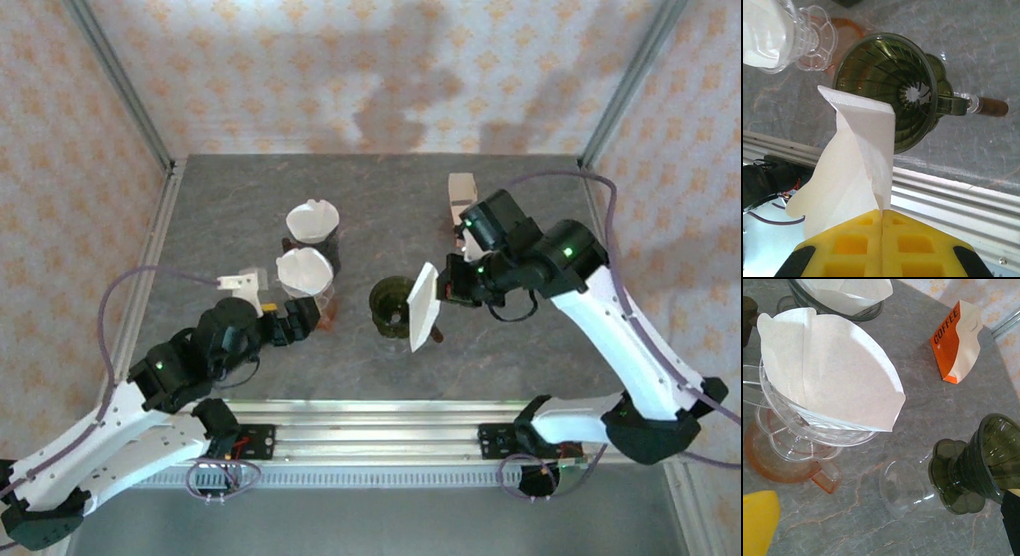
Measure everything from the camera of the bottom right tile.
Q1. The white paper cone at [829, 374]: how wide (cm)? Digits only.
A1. 10.4

